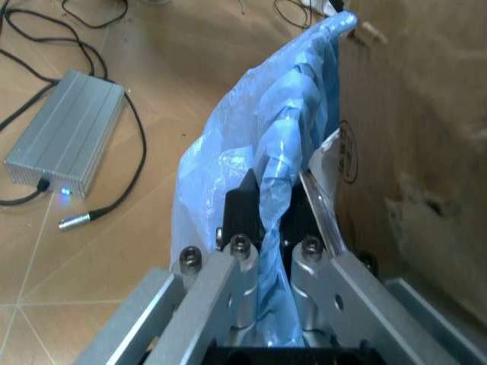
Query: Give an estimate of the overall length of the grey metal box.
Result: 9.5 in
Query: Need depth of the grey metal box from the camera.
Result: 20.1 in
